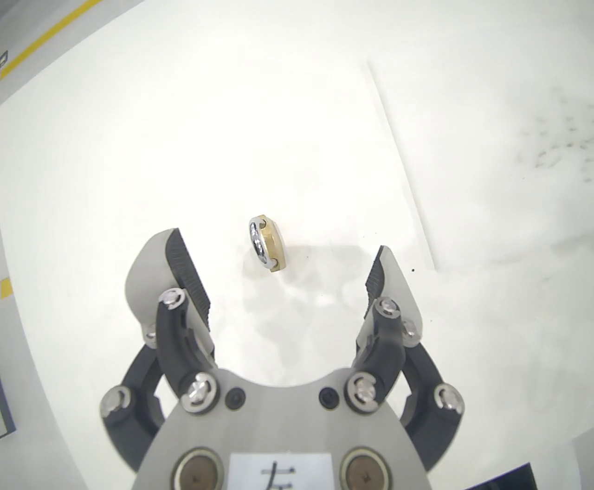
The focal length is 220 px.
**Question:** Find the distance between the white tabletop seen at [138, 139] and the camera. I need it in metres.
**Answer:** 0.22 m

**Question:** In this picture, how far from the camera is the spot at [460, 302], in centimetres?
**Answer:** 18 cm

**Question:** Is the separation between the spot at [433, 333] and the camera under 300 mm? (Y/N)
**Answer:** Y

